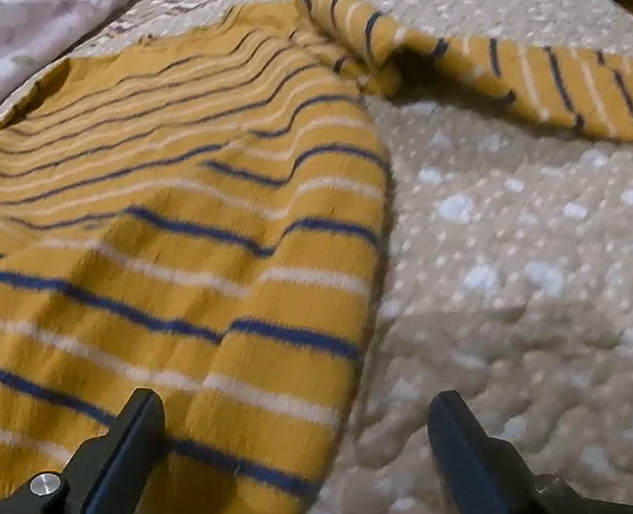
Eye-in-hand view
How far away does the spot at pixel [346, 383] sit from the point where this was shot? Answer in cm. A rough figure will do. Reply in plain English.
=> About 13 centimetres from the camera.
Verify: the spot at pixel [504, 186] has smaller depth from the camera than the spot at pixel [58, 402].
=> no
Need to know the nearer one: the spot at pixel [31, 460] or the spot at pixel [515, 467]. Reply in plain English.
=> The spot at pixel [515, 467], by the look of it.
